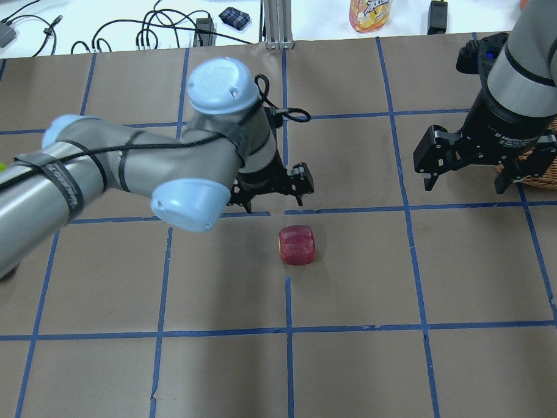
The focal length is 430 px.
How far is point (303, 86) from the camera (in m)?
1.018
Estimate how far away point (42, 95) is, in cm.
105.1
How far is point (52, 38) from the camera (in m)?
1.236
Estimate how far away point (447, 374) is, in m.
0.740
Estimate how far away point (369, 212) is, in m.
0.873
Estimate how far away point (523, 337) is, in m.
0.758
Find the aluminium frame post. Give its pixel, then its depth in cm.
(276, 14), 97.2 cm
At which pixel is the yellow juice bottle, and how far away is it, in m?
(365, 16), 1.139 m
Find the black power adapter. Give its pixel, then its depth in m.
(437, 11), 1.182 m
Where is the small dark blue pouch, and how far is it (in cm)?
(238, 19), 120.4 cm
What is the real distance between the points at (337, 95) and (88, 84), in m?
0.613
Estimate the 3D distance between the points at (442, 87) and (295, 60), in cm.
35.3
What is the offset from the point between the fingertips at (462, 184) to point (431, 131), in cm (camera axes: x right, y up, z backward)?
-7.0, 5.4, 7.9
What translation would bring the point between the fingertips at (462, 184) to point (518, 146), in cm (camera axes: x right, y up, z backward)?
0.0, 2.8, 13.1
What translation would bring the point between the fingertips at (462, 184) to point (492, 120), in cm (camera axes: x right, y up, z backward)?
-3.4, 5.1, 14.7
